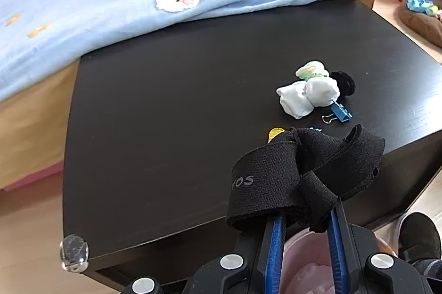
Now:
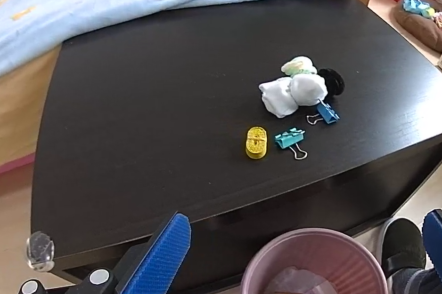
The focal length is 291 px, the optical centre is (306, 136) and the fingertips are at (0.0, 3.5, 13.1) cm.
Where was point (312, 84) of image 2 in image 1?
[326, 86]
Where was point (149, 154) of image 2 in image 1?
[176, 159]
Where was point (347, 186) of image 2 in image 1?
[363, 181]
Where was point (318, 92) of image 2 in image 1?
[332, 94]
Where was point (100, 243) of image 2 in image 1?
[134, 242]
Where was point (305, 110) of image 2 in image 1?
[320, 111]
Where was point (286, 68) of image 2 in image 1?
[300, 73]
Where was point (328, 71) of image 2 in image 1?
[340, 74]
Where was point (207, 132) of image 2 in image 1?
[230, 135]
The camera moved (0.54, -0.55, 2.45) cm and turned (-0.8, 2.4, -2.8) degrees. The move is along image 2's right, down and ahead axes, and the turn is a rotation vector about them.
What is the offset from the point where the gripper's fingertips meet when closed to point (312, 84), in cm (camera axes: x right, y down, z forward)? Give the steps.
In image 1: (326, 86)
Lens distortion: small
Corrected for the turn = (326, 86) rotated by (0.8, -2.4, 2.8) degrees = (316, 83)
Parallax in x = 316 - 312 = 4 px, too small to triangulate
Depth ≈ 30.1 cm
Right of the camera = (x - centre x) * depth / focal length = (312 - 306) * 30.1 / 291 = 0.6 cm
Down from the camera = (y - centre y) * depth / focal length = (84 - 136) * 30.1 / 291 = -5.4 cm
Offset = (right, down, depth) - fingertips = (0.6, -5.4, 30.1) - (0.0, 3.5, 13.1) = (0.6, -8.9, 17.0) cm
If I closed now, would that point be between the fingertips? no
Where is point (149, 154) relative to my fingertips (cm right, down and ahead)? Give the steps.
In image 1: (176, 159)
Lens distortion: too large to triangulate
Depth ≈ 25.8 cm
Right of the camera ≈ -15.6 cm
Down from the camera ≈ 1.9 cm
Offset = (right, down, depth) - fingertips = (-15.6, 1.9, 25.8) - (0.0, 3.5, 13.1) = (-15.6, -1.6, 12.7) cm
If I closed now, would that point be between the fingertips? no
